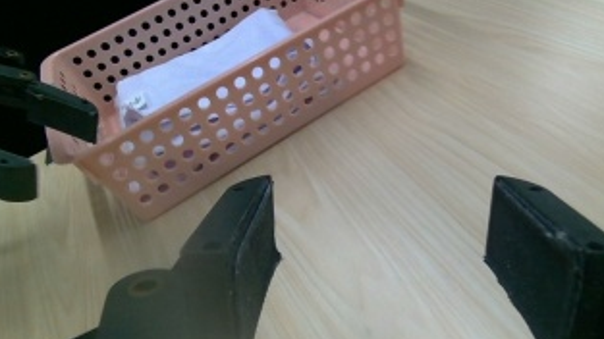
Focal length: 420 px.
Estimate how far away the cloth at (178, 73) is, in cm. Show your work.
Physical size ≈ 17.8 cm
Endpoints: (118, 107), (281, 17)
Apparent size = √((281 − 118)² + (107 − 17)²) = 186 px
Depth = focal length × physical size ÷ apparent size = 420 × 17.8 ÷ 186 = 40.2 cm
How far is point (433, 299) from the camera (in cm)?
23.4
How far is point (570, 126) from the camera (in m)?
0.294
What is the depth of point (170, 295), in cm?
6.4
